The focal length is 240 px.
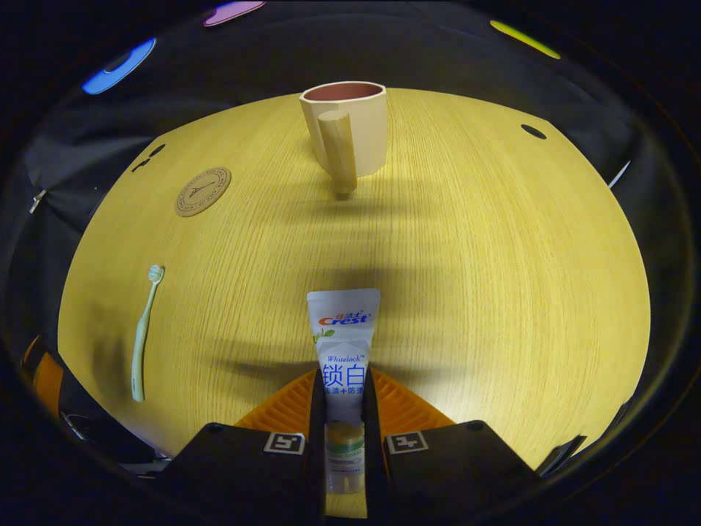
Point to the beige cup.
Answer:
(351, 128)

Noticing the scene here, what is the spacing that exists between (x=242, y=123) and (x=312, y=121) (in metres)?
0.284

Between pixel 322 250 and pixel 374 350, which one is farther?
pixel 322 250

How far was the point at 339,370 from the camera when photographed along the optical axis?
124 mm

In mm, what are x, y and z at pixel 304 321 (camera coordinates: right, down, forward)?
(-35, 51, 173)

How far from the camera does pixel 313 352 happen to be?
0.529ft

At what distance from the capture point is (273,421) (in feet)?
0.250

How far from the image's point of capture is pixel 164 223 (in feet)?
0.801

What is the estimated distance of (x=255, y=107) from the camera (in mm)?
376

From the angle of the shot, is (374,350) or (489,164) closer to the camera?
(374,350)

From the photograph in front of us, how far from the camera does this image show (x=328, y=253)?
0.197m

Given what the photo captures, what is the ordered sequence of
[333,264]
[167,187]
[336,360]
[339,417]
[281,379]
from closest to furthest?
[339,417]
[336,360]
[281,379]
[333,264]
[167,187]

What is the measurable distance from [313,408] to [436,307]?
0.392 feet

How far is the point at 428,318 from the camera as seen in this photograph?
0.541ft

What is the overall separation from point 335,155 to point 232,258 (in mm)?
142

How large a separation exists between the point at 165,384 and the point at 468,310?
29.7 cm

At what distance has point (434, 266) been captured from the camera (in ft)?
0.599

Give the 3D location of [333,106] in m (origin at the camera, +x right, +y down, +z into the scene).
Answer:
(-0.012, -0.147, 0.153)
